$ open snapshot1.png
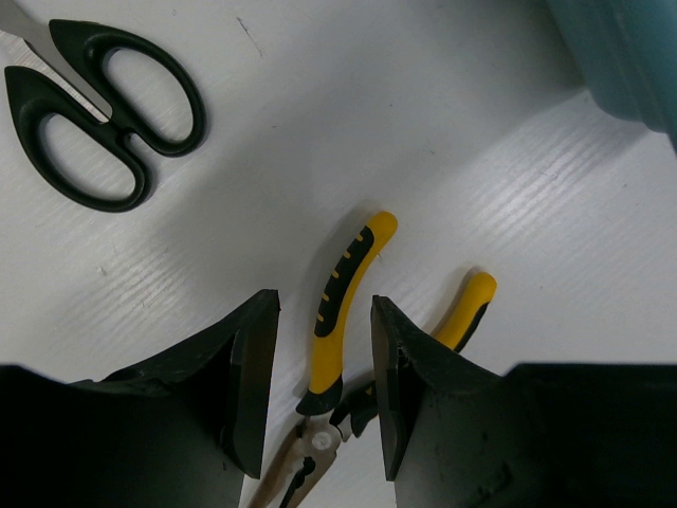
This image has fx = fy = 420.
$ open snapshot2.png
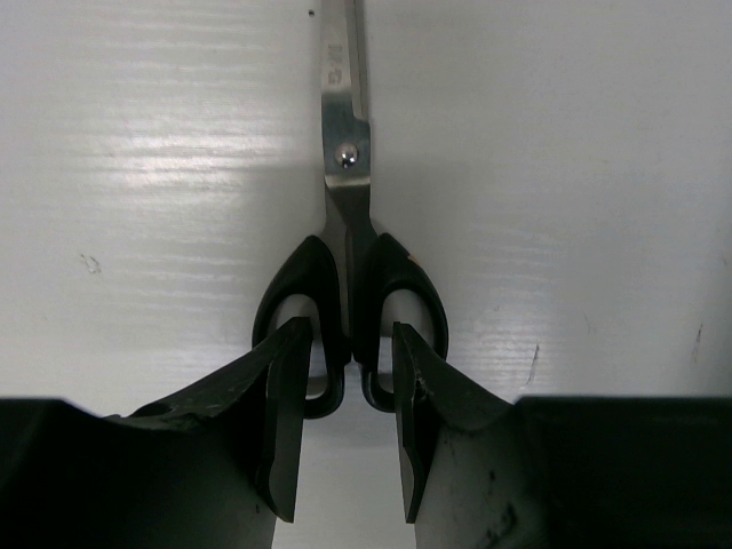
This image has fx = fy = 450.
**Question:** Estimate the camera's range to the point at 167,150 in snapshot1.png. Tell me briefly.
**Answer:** Approximately 15.7 cm.

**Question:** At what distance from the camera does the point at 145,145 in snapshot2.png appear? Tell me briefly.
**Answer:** Estimated at 13.0 cm.

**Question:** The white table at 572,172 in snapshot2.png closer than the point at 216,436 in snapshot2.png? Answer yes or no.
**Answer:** no

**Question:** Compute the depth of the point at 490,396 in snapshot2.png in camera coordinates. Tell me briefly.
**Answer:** Looks like 8.3 cm.

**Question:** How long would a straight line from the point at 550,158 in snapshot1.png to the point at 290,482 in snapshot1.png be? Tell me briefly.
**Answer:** 19.3 cm

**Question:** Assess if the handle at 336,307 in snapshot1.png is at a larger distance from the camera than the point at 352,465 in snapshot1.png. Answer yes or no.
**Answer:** no

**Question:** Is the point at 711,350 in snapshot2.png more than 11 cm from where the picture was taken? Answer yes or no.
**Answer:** yes

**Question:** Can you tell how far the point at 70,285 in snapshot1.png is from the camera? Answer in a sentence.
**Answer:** Its depth is about 16.5 cm.

